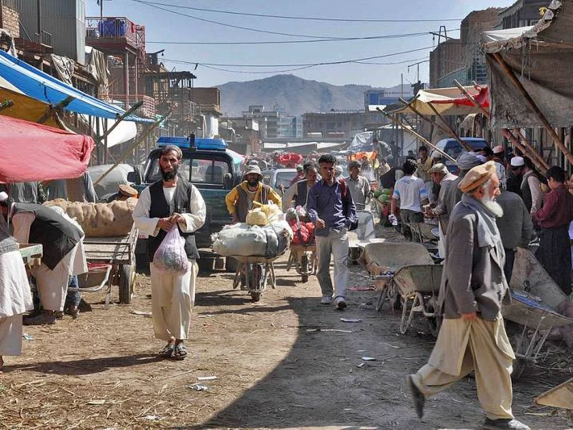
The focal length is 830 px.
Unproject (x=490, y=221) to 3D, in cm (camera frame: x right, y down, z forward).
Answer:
(147, 5, 599)

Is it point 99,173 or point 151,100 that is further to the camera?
point 151,100

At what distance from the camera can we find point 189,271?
8.08 meters

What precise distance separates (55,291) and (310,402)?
390 centimetres

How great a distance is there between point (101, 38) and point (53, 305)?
40547mm

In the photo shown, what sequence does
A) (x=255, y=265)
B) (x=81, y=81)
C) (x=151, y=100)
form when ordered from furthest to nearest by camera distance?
(x=151, y=100) → (x=81, y=81) → (x=255, y=265)

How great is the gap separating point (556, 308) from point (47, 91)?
7.61 m

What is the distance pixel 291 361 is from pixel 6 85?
4999mm

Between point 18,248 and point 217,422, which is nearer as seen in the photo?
point 217,422

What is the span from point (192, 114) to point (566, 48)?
196 ft

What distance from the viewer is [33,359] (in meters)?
7.95

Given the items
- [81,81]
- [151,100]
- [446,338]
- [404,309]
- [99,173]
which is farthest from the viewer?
[151,100]

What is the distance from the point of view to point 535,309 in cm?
713

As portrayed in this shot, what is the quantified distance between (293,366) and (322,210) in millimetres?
3471

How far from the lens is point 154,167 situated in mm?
15054

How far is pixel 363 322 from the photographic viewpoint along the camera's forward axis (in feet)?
33.1

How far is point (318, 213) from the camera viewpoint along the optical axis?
433 inches

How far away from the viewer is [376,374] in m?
7.53

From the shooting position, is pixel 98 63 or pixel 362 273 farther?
pixel 98 63

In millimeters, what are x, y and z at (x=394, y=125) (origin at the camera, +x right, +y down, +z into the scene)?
(6082, -5038, 46946)

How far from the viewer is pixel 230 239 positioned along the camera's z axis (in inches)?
437

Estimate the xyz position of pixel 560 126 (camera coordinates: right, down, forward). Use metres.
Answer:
(2.95, -0.95, 8.96)

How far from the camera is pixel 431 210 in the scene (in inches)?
409
